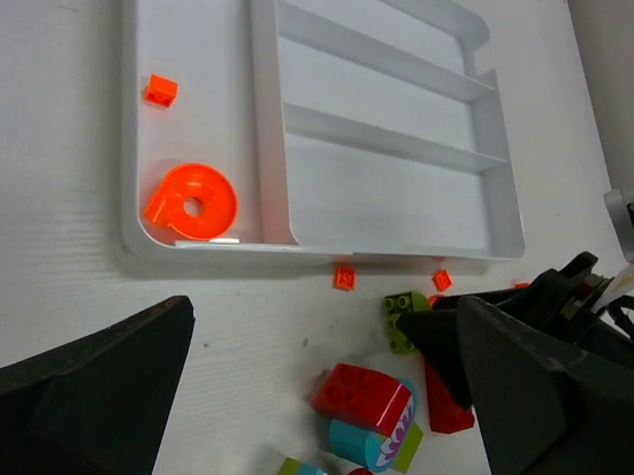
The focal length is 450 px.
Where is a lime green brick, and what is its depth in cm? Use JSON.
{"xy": [412, 441], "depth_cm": 31.0}
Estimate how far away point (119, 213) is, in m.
0.257
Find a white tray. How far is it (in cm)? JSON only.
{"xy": [380, 163], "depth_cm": 38.6}
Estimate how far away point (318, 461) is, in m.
0.301
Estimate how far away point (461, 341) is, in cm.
14.4
